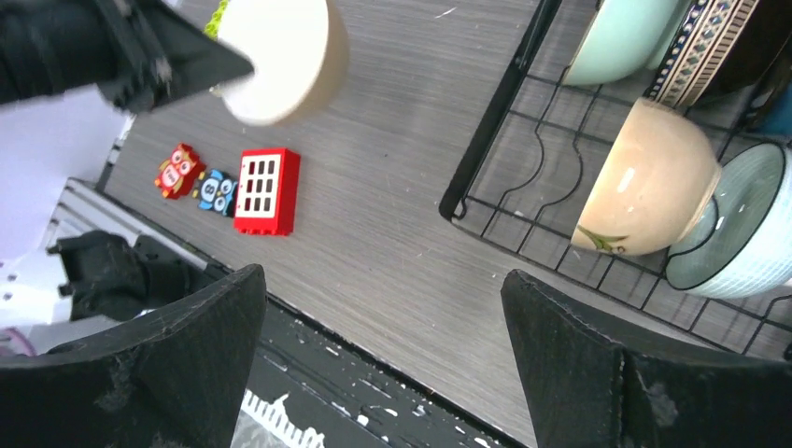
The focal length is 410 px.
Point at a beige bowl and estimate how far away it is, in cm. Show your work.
Pixel: (649, 182)
Opposite edges: (621, 254), (687, 119)
Apparent size = √((687 − 621)² + (254 − 119)²) = 150 px
True size ≈ 9.6 cm
Depth = focal length × true size / apparent size = 410 × 9.6 / 150 = 26.2 cm
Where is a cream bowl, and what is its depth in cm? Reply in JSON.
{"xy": [280, 56], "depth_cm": 31.3}
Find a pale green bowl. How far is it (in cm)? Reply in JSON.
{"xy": [621, 37], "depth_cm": 28.2}
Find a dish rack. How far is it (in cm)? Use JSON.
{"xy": [495, 104], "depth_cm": 34.9}
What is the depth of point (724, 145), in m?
0.334
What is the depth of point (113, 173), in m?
0.621
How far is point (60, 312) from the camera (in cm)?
38.5
